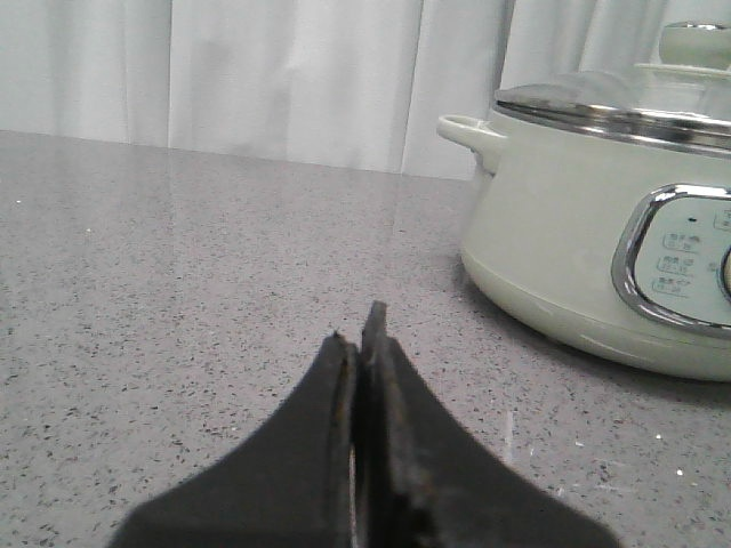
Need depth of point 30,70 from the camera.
About 73.0 cm.
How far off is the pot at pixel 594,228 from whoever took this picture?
About 29.9 cm.
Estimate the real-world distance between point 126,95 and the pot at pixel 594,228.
About 65.0 cm.
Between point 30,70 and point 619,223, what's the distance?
About 74.8 cm.
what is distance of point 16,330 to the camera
About 30.5 cm.
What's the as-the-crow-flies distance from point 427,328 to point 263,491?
About 29.8 cm.
